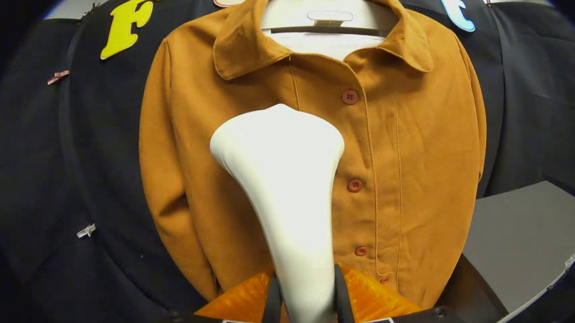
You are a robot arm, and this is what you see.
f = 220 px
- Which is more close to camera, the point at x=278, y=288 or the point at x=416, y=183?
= point at x=278, y=288
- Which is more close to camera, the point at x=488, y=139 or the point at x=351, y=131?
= point at x=351, y=131
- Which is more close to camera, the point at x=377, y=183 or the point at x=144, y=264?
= point at x=377, y=183
